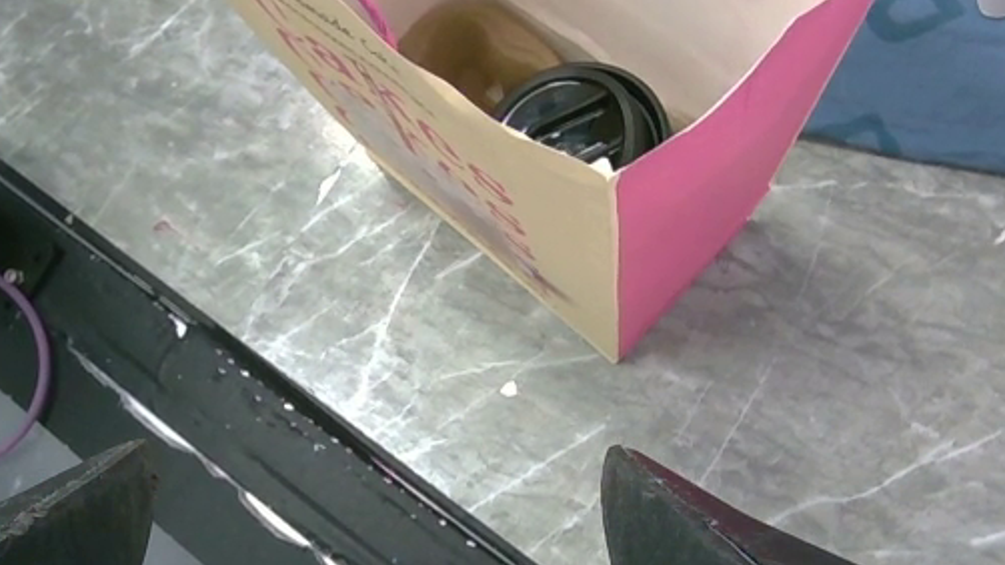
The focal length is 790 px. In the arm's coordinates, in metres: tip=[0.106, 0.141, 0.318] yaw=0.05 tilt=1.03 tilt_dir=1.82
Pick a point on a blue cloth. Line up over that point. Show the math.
Blue cloth: at (927, 87)
Going straight down, the gripper lands at: (566, 466)
Offset right in the image ≈ 0.193 m
Offset up in the image ≈ 0.201 m
Image right, in the arm's axes = (cos(yaw), sin(yaw)) = (cos(0.05), sin(0.05)) = (0.999, 0.050)
Image up, in the arm's axes = (-sin(yaw), cos(yaw)) = (-0.050, 0.999)
Move = offset right × image right + offset up × image up = 0.193 × (0.999, 0.050) + 0.201 × (-0.050, 0.999) = (0.183, 0.210) m
Goal = tip + move = (0.106, 0.141) + (0.183, 0.210) = (0.289, 0.351) m
Distance to move = √(0.183² + 0.210²) = 0.279 m
Lined up already (within 0.02 m)? 0.279 ≥ 0.02, so no
